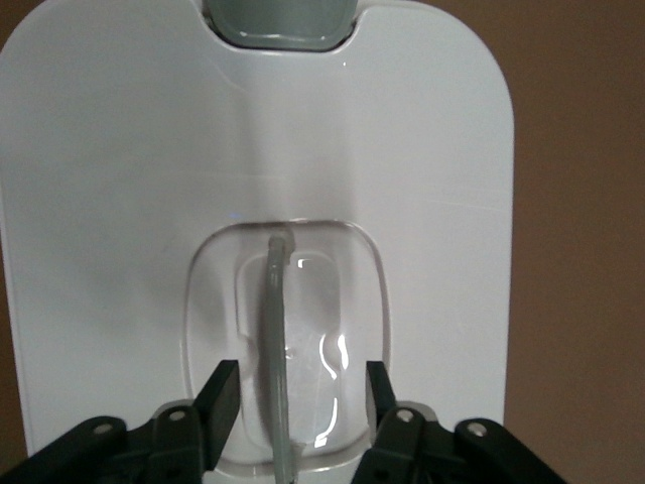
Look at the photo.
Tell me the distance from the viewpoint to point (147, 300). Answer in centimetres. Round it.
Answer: 18 centimetres
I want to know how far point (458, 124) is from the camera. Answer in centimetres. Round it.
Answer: 19 centimetres
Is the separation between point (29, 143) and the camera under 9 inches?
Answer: Yes
